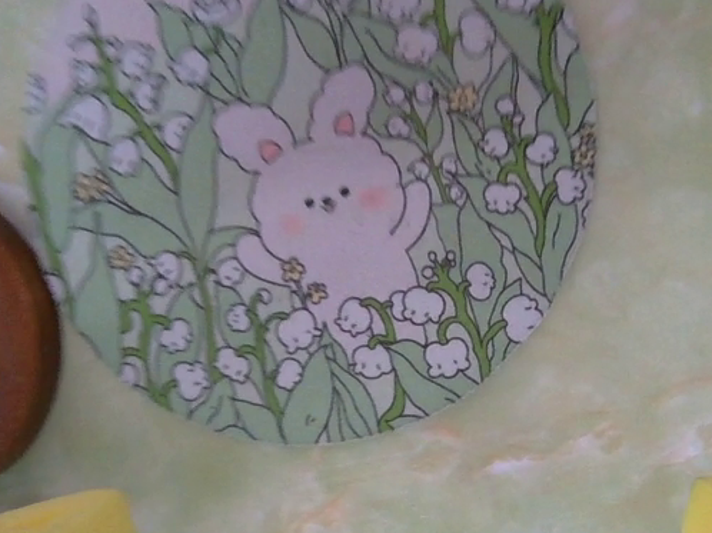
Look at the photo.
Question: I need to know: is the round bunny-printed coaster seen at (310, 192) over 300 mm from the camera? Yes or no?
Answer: No.

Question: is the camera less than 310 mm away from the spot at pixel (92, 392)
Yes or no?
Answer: Yes.

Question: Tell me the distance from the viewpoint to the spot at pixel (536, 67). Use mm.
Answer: 163 mm.

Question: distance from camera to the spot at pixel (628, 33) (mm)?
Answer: 159 mm.

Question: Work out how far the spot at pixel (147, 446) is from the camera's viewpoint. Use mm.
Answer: 188 mm.

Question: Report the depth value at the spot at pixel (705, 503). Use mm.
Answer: 81 mm.

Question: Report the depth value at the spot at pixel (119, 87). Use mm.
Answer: 186 mm.

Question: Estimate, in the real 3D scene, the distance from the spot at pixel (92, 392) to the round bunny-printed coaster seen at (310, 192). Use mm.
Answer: 100 mm.

